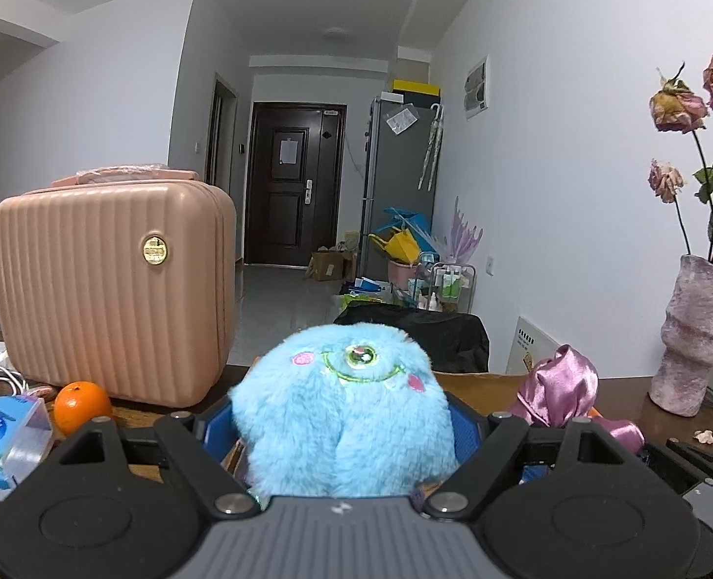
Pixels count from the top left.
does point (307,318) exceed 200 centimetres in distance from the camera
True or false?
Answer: true
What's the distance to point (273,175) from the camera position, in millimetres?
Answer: 4442 millimetres
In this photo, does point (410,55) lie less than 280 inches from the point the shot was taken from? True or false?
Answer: true
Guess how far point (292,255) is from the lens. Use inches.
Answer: 186.8 inches
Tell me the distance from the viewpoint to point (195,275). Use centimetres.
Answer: 31.1 centimetres
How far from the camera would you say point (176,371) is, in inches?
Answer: 12.7 inches
